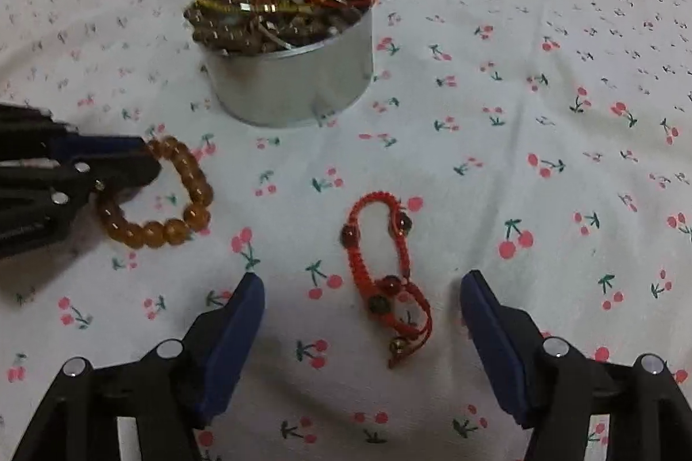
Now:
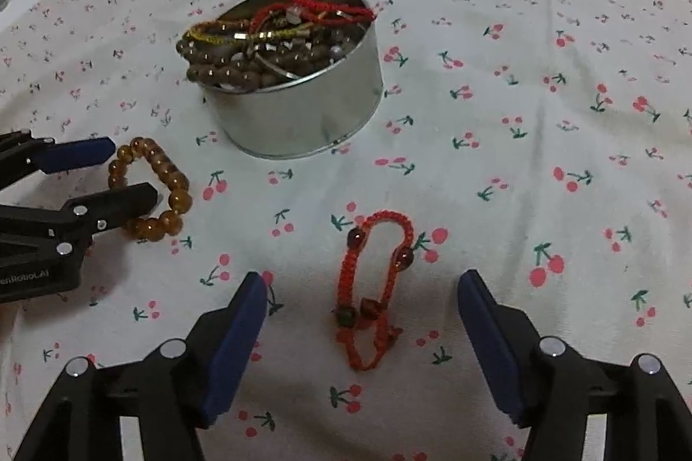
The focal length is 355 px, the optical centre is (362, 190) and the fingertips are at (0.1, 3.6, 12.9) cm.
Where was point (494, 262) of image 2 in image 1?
[465, 231]
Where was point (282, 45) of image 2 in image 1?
[282, 23]
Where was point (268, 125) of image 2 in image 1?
[262, 96]
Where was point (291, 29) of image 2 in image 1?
[294, 6]
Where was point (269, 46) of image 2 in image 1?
[270, 24]
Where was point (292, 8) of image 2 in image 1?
out of view
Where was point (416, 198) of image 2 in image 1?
[395, 169]
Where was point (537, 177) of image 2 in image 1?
[512, 161]
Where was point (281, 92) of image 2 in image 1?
[278, 62]
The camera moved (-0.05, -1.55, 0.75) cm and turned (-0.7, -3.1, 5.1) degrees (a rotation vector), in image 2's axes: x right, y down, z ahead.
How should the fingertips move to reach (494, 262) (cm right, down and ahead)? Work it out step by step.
Match in image 1: (465, 231)
Lens distortion: too large to triangulate
Estimated depth: about 12.2 cm
Right of the camera: about 4.8 cm
Down from the camera: about 2.6 cm
Offset = (right, down, depth) - fingertips = (4.8, 2.6, 12.2) - (0.1, 3.6, 12.9) = (4.7, -1.0, -0.7) cm
Between the fingers? maybe
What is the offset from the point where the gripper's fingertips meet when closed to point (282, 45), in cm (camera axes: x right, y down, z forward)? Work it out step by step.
Match in image 1: (282, 23)
Lens distortion: too large to triangulate
Estimated depth: about 14.8 cm
Right of the camera: about -3.7 cm
Down from the camera: about -6.6 cm
Offset = (right, down, depth) - fingertips = (-3.7, -6.6, 14.8) - (0.1, 3.6, 12.9) = (-3.8, -10.2, 1.9) cm
Between the fingers? no
